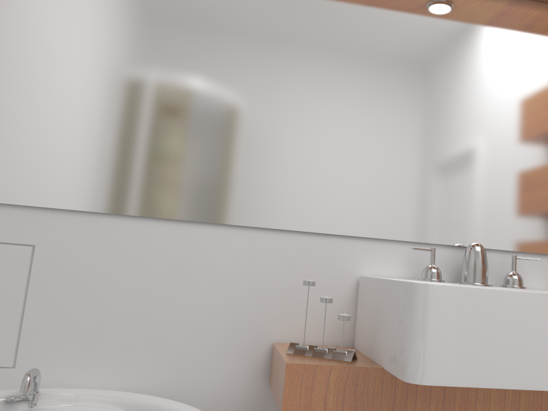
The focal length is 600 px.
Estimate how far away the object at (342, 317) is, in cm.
159.6
